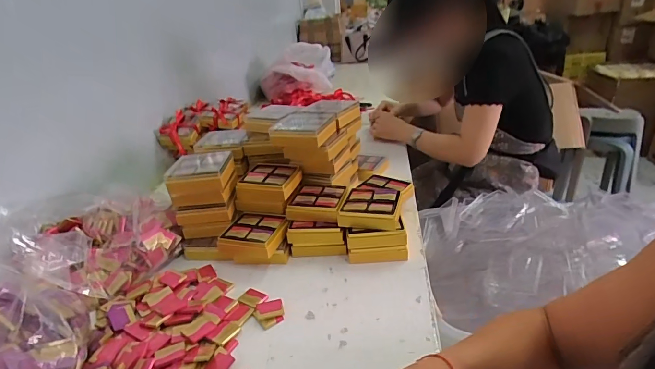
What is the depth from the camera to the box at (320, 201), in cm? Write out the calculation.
Edge pixels: (287, 203), (340, 206)
True size across the line of sight ~ 9.9 cm
Apparent size = sqrt((340 - 287)**2 + (206 - 203)**2) = 53 px
Focal length ~ 370 px
Distance from the camera = focal length * true size / apparent size = 370 * 9.9 / 53 = 69.1 cm
